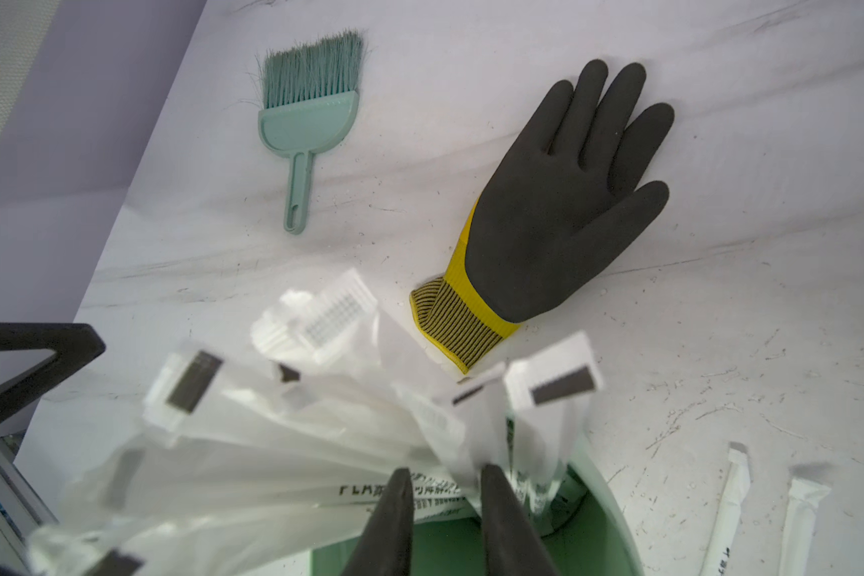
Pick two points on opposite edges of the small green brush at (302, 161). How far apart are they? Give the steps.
Physical span ≈ 19.3 cm
Opposite edges: (296, 234), (313, 43)
Span in the image = √((313 − 296)² + (234 − 43)²) = 192 px
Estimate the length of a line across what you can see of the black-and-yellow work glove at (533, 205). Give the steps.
Physical span ≈ 10.6 cm
Opposite edges: (491, 177), (613, 259)
Span in the image = √((613 − 491)² + (259 − 177)²) = 147 px
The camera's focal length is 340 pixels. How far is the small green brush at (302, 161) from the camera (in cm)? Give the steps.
Depth = focal length × physical span ÷ span in the image = 340 × 19.3 ÷ 192 = 34.2 cm
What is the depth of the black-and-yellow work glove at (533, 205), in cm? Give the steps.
Depth = focal length × physical span ÷ span in the image = 340 × 10.6 ÷ 147 = 24.5 cm
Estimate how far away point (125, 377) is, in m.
0.380
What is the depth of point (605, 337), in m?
0.239
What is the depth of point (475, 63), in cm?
30.4
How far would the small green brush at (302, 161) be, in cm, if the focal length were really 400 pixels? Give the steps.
Depth = focal length × physical span ÷ span in the image = 400 × 19.3 ÷ 192 = 40.2 cm
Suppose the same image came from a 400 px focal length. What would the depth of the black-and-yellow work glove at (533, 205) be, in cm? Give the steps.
Depth = focal length × physical span ÷ span in the image = 400 × 10.6 ÷ 147 = 28.8 cm
